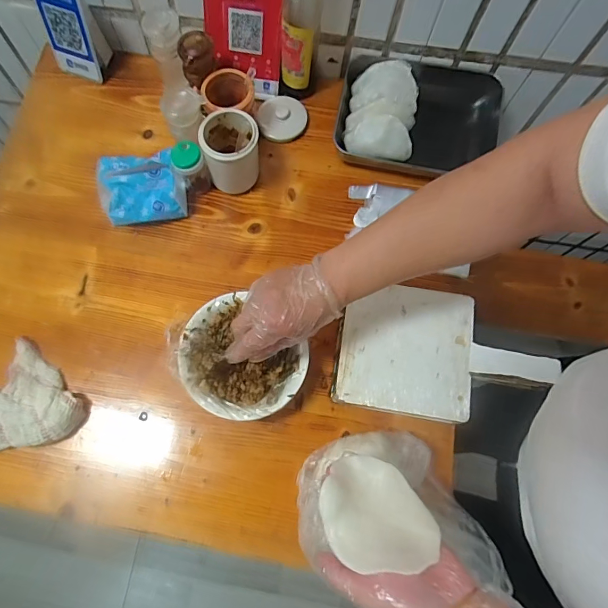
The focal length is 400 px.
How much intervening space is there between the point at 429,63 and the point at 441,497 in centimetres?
66.3

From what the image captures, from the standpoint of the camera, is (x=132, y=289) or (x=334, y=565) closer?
(x=334, y=565)

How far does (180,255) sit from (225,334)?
16.0 cm

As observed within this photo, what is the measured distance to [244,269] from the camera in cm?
62.6

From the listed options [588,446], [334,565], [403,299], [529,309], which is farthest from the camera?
[529,309]

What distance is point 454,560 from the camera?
0.341 m

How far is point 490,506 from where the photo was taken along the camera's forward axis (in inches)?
35.94

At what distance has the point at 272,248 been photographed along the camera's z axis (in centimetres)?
63.9

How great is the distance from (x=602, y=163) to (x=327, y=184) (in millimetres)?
440

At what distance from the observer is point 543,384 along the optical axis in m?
0.566

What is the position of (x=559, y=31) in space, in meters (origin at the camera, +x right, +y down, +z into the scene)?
(0.370, -0.397, 0.651)

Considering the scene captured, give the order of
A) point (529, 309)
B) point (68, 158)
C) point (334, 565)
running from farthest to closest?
1. point (529, 309)
2. point (68, 158)
3. point (334, 565)

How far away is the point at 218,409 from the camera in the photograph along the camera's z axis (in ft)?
1.651

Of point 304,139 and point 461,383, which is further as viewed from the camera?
point 304,139

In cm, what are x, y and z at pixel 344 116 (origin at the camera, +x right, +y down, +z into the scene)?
(6.5, -31.3, 70.5)

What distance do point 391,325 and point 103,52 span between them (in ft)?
2.210

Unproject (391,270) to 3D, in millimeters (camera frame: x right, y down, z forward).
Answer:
(84, -32, 406)

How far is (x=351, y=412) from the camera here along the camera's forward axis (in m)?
0.567

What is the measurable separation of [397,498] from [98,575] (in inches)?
43.92

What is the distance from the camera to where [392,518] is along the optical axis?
1.210ft

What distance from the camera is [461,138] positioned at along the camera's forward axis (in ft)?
2.500

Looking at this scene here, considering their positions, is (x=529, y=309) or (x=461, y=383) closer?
(x=461, y=383)

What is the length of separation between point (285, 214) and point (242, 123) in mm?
148
